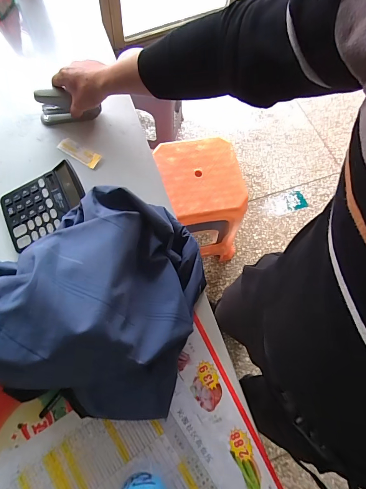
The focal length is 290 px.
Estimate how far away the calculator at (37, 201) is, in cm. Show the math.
Edges: (7, 229), (81, 184)
Real size ≈ 14.7 cm
Size in the image = sqrt((81 - 7)^2 + (229 - 184)^2) = 87 px
Depth = focal length * real size / size in the image = 290 * 14.7 / 87 = 49.0 cm
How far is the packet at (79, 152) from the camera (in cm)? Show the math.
Edges: (61, 141), (98, 164)
Real size ≈ 8.4 cm
Size in the image = sqrt((98 - 61)^2 + (164 - 141)^2) = 44 px
Depth = focal length * real size / size in the image = 290 * 8.4 / 44 = 55.4 cm
